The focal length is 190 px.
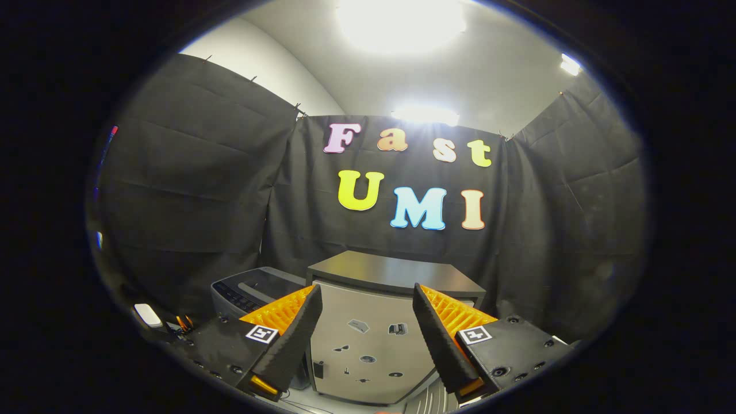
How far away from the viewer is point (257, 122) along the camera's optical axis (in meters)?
1.029

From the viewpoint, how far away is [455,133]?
1260 mm

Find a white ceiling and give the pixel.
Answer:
[489, 75]

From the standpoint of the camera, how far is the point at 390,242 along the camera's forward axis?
1.187 meters

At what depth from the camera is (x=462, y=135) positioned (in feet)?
4.108

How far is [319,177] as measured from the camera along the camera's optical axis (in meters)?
1.303

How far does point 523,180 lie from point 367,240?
1190 mm

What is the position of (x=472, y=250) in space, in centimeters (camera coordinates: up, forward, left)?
(-26.6, 106.7, -63.1)

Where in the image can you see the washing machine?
(253,290)

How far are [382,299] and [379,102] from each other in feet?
9.894

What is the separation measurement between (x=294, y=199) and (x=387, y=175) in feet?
2.226

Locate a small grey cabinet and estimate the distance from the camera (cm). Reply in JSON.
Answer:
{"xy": [368, 345], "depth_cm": 31.9}

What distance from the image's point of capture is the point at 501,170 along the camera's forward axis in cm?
113.7

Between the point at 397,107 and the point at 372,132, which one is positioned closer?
the point at 372,132

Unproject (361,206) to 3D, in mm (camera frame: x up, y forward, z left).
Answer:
(61, 1272, 78)

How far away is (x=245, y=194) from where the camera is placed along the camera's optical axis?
1029 mm

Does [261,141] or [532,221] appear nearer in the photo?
[532,221]

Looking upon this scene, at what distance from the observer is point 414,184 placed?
122.1 centimetres

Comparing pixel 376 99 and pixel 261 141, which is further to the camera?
pixel 376 99

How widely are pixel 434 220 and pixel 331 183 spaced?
764 millimetres
